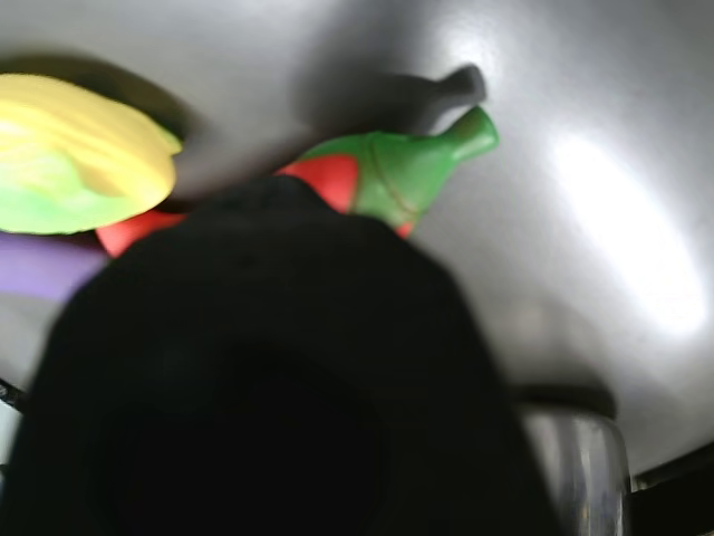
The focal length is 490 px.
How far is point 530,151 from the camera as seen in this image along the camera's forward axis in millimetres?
131

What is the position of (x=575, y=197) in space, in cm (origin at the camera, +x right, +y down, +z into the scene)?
(7.4, -2.4, 14.1)

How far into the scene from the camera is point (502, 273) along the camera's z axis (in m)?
0.17

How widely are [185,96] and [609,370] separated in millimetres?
234

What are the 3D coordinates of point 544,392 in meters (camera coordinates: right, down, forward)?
(0.109, 0.067, 0.240)

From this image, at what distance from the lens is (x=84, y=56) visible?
0.384 feet

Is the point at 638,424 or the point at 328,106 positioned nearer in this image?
the point at 328,106

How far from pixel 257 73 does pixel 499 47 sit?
0.07 m

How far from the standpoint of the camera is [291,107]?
0.13 m

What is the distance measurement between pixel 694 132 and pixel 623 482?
0.20 meters

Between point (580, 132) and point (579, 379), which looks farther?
point (579, 379)

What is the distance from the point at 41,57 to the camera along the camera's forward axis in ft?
0.38

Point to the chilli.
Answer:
[391,178]

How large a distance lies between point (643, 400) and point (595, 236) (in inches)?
6.57

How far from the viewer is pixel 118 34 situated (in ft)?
0.37

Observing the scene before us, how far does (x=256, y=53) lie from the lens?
116 mm

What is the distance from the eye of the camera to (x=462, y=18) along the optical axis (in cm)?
10.3
